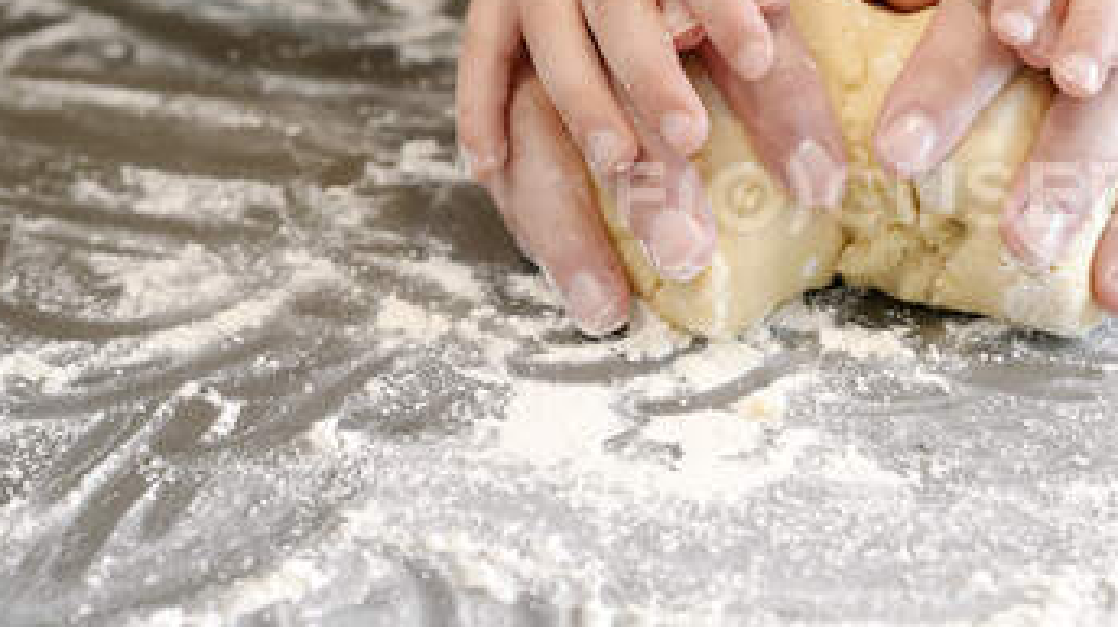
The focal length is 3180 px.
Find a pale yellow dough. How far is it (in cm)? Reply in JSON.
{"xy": [879, 206], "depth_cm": 86.1}
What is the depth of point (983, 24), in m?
0.84
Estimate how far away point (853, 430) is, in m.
0.82
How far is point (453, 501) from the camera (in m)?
0.80
